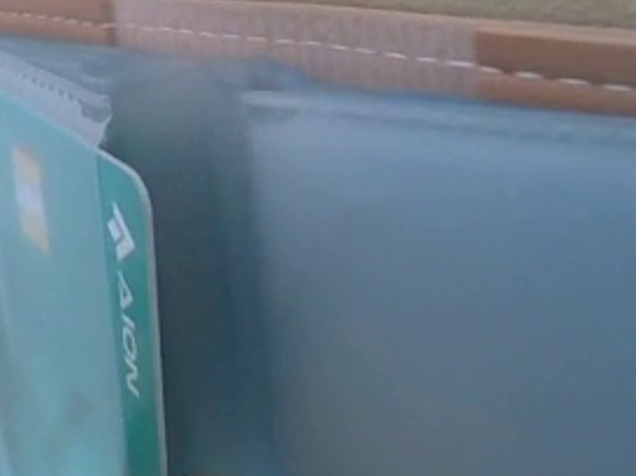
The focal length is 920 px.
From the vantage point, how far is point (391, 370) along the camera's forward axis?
0.297 ft

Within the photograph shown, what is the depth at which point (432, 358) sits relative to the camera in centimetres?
8.7

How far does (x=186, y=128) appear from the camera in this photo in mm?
93

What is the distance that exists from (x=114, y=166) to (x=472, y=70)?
0.113 feet

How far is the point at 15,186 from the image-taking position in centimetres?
11.0

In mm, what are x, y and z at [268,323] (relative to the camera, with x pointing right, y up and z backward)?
(-5, -9, -97)

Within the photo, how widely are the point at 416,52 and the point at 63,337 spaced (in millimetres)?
60

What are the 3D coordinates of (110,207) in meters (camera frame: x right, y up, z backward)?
(-0.021, 0.003, -0.090)

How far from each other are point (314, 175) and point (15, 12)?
0.164 ft

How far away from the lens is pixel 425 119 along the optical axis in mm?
79

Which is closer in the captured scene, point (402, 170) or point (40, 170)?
point (402, 170)

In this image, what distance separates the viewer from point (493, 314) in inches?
3.22

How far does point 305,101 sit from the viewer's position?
85 millimetres

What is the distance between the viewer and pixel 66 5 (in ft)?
0.340

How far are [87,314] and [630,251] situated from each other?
2.40 inches

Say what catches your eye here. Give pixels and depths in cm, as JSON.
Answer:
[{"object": "card holder", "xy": [532, 386], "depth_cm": 8.2}, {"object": "teal credit card", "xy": [128, 340], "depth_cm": 9.2}]

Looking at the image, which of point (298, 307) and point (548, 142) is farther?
point (298, 307)
